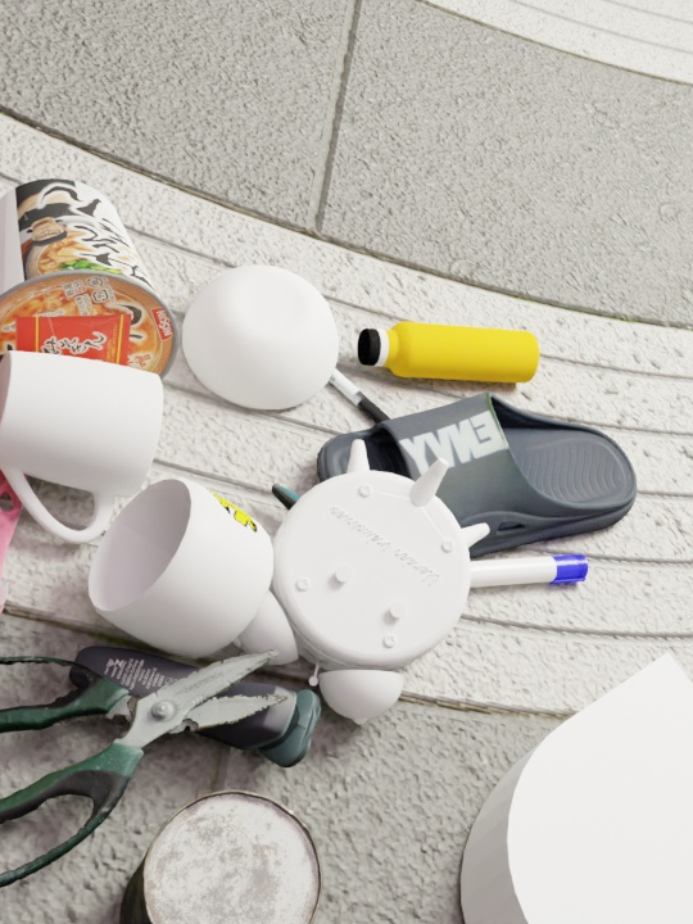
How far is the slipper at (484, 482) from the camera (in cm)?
85.9
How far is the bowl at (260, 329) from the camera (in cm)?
85.1
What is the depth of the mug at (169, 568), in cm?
70.0
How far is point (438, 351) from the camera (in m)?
0.91
